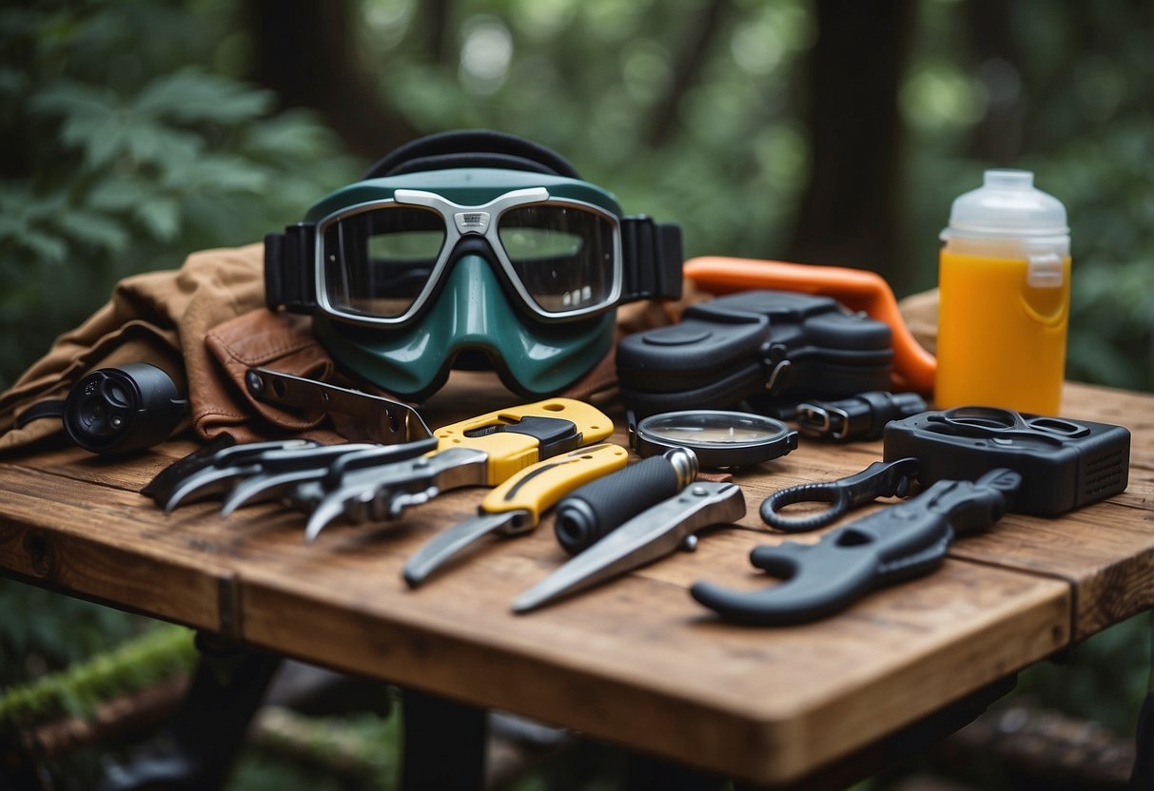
distance from the green diving mask at (x=469, y=265) to the yellow-handled knife at (x=518, y=505) is roughly 0.165 m
Comparing the real dimensions of the clear plastic bottle at (x=1003, y=298) and the green diving mask at (x=469, y=265), the bigger is the green diving mask.
End to end, the round magnifying lens at (x=714, y=436) spans about 0.077 m.
The breadth of the clear plastic bottle at (x=1003, y=298) is about 0.064 m.
The yellow-handled knife at (x=518, y=505) is roughly 0.022 m across.
From one end to the other, the black pouch at (x=754, y=356) is roughly 0.137 m.
The clear plastic bottle at (x=1003, y=298) and the round magnifying lens at (x=714, y=436) are 0.170 m apart.
